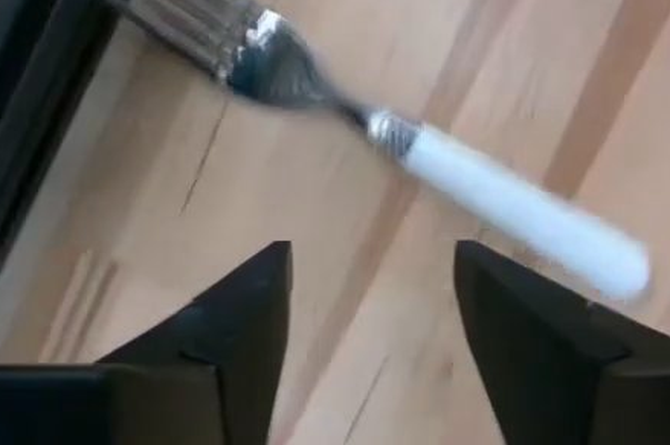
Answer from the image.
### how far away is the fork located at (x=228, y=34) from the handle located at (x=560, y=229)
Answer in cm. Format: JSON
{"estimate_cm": 10.1}

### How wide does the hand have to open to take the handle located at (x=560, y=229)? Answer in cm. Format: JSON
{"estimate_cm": 1.5}

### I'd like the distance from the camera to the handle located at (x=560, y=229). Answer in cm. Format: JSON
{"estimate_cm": 13.3}

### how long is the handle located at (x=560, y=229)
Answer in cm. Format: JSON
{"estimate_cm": 7.7}

